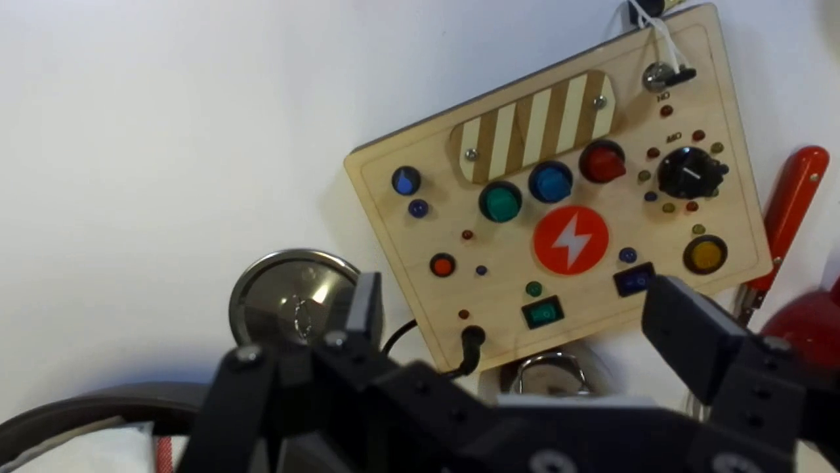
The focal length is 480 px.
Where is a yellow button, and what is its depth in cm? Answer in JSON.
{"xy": [705, 255], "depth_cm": 24.8}
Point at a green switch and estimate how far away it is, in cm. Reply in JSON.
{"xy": [542, 313], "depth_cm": 26.3}
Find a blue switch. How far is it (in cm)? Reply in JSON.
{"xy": [634, 280], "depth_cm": 25.4}
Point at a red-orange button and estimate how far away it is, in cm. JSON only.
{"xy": [443, 266], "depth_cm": 25.9}
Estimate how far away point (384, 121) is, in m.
0.273
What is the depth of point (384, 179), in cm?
25.0
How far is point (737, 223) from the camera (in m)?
0.245
